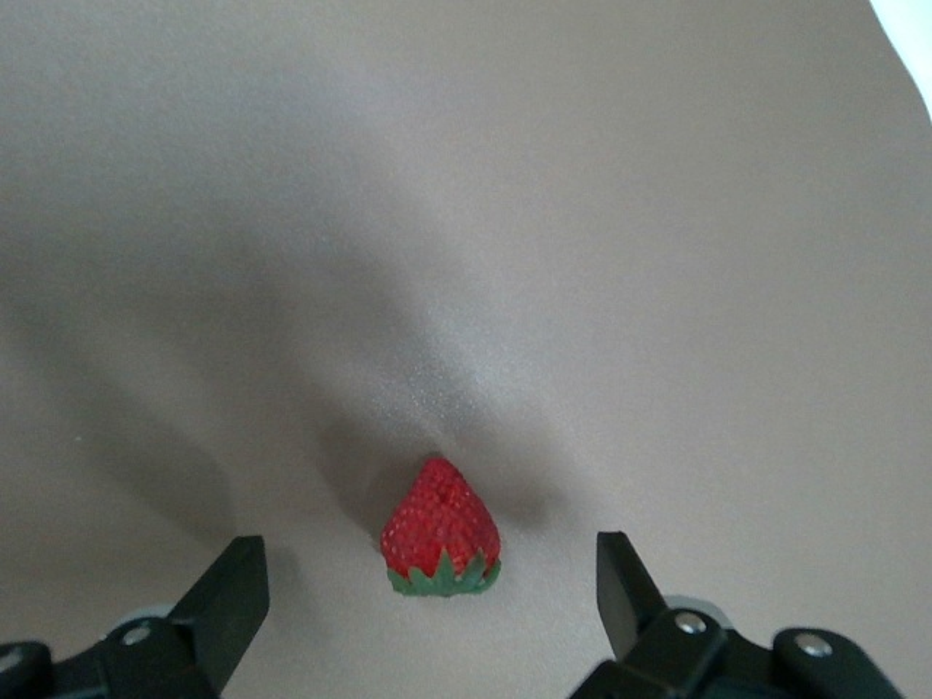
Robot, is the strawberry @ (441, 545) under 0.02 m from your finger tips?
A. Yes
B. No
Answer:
B
